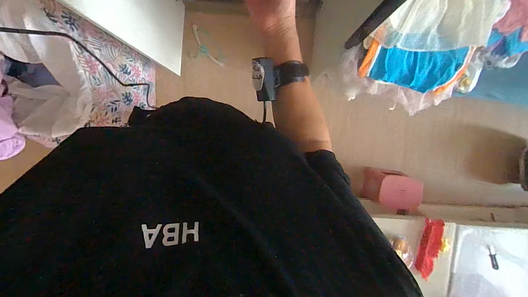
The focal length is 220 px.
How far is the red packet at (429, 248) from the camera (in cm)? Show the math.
Edge pixels: (438, 219), (423, 278)
Real size ≈ 25.8 cm
Apparent size = √((438 − 423)² + (278 − 219)²) = 61 px
Depth = focal length × real size ÷ apparent size = 220 × 25.8 ÷ 61 = 93.0 cm
